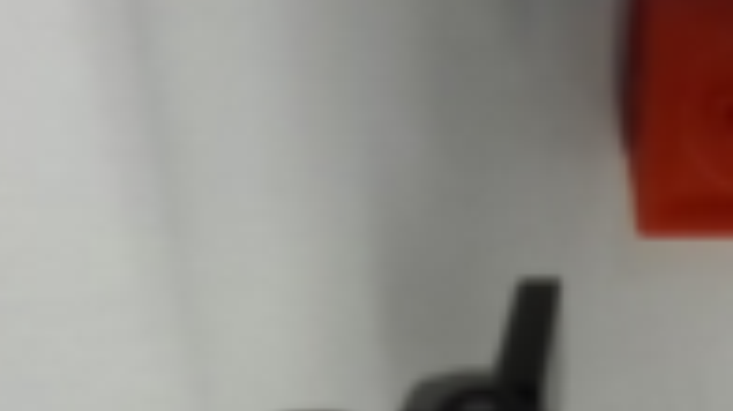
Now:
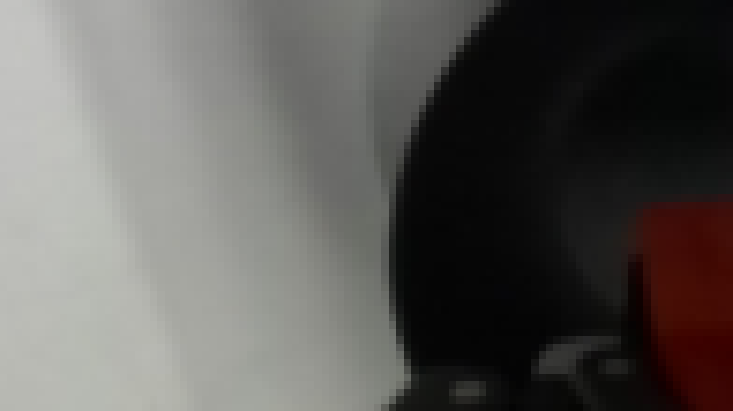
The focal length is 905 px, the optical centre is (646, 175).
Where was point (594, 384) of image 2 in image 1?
on the gripper
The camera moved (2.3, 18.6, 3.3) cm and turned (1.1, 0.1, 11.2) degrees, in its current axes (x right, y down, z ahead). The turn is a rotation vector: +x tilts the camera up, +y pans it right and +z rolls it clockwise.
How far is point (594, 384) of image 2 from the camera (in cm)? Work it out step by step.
Match in image 1: it moves with the camera, so can't triangulate
Depth by eye ~ 11.0 cm
